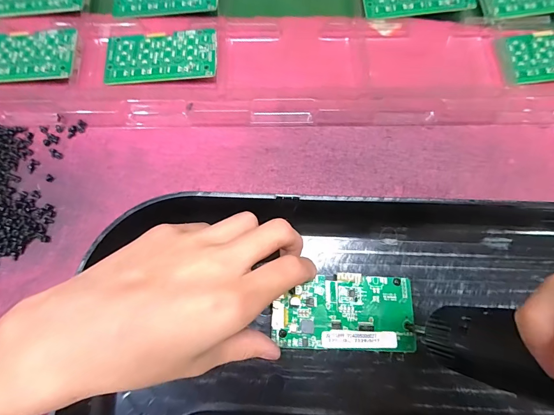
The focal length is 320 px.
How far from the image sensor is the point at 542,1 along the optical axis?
0.317 meters

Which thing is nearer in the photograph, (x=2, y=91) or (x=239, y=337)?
(x=239, y=337)

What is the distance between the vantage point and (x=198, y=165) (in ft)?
0.821

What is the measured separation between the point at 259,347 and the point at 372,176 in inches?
6.09

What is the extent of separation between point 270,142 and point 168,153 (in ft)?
0.271

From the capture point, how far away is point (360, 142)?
0.270 m

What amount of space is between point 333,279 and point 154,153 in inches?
6.61

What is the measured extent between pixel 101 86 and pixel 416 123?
263 mm

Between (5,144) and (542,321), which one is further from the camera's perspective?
(5,144)

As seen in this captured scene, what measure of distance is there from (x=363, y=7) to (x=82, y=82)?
257mm

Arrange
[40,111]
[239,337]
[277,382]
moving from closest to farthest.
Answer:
[239,337]
[277,382]
[40,111]

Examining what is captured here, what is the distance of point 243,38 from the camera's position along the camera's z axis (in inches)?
10.97

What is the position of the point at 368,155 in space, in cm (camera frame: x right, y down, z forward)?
(7.3, -4.2, 26.9)

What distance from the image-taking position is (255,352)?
19.6 cm

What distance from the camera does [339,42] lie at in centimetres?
29.4

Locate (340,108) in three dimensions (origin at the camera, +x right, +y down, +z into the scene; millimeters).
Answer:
(51, -82, 275)

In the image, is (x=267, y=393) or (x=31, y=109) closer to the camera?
(x=267, y=393)

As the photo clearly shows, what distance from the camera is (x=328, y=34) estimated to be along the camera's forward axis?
0.970 feet

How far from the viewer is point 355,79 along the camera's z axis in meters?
0.283

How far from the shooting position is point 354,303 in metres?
0.226

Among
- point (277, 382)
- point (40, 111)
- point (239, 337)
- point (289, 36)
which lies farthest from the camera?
point (289, 36)

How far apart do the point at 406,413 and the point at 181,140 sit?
0.805 feet

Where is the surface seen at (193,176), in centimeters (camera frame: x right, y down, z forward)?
(-6.6, -2.4, 24.8)
